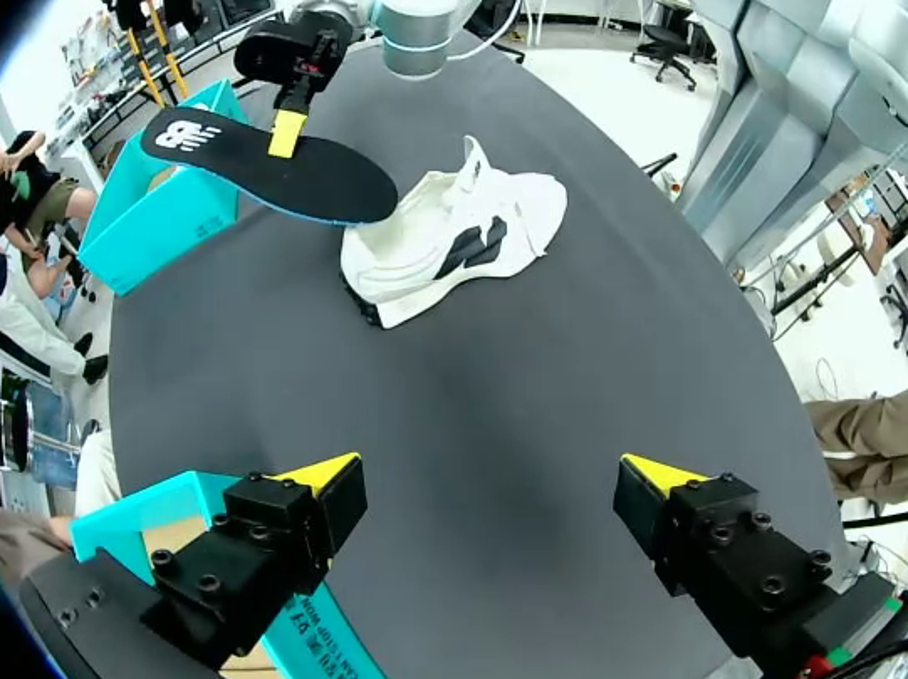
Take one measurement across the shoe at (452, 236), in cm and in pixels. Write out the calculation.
Actual size ≈ 12.2 cm
Edge pixels: (414, 187), (482, 275)
Apparent size = sqrt((482 - 414)^2 + (275 - 187)^2) = 111 px
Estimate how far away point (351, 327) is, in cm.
38.2
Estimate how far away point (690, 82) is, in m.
2.367
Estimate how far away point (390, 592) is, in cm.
26.9
